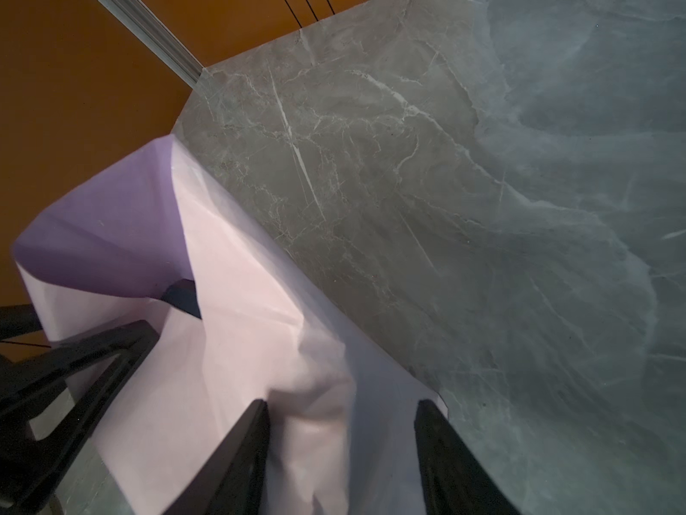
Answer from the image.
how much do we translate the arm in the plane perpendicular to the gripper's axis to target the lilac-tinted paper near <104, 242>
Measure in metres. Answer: 0.106 meters to the left and 0.031 meters up
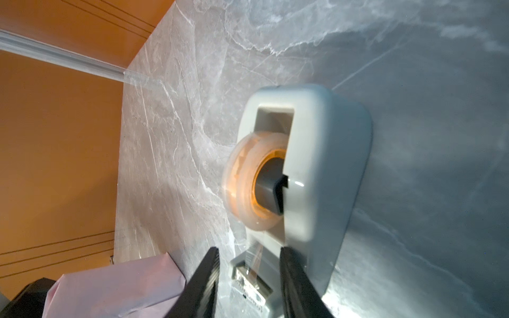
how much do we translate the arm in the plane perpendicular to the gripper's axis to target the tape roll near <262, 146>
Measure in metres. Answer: 0.007 meters to the right and 0.053 meters up
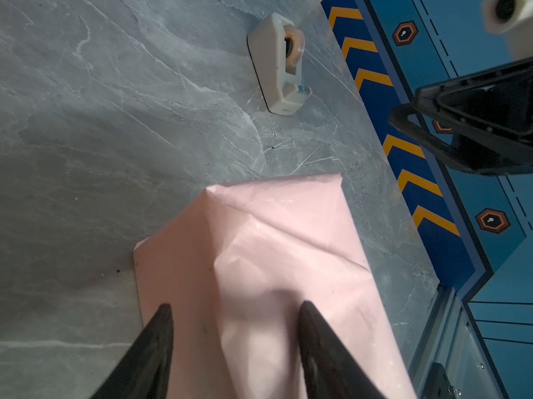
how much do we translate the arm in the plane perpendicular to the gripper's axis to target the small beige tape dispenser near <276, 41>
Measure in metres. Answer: 0.055 meters to the right and 0.086 meters up
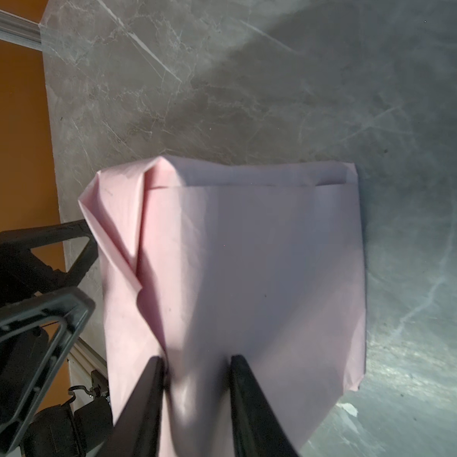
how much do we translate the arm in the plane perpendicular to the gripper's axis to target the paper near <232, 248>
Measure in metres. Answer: 0.012 meters to the right and 0.042 meters up
